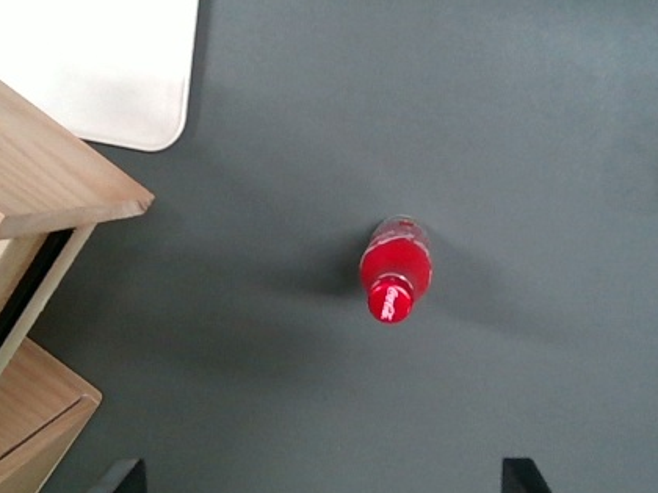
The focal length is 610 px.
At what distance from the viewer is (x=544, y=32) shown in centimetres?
49.9

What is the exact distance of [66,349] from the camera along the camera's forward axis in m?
0.623

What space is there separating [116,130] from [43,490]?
15.92 inches

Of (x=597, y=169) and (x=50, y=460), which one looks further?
(x=50, y=460)

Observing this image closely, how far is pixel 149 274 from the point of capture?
59.3cm

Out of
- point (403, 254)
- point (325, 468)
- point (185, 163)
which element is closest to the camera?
point (403, 254)

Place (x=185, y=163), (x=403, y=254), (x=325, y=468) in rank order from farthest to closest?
(x=325, y=468), (x=185, y=163), (x=403, y=254)

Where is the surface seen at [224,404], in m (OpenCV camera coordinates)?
(-0.105, 0.160, 0.610)

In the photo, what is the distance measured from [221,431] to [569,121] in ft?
1.462

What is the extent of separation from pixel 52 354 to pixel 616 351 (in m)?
0.555

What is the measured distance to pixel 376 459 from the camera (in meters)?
0.599

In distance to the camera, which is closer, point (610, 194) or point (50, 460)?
point (610, 194)

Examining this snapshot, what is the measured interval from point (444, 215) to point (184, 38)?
0.278 m

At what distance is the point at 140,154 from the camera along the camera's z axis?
0.569m

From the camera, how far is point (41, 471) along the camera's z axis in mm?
593

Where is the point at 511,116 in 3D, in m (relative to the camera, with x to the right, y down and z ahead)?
(0.157, -0.112, 0.516)

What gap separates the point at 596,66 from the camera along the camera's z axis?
1.633 ft

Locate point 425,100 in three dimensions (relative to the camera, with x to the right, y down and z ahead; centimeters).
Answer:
(8.4, -12.6, 52.4)

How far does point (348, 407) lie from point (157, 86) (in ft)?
1.152

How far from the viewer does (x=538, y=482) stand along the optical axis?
0.392ft

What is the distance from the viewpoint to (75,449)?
0.646 metres

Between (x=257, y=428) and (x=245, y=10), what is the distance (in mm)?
397

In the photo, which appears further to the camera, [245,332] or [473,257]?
[245,332]
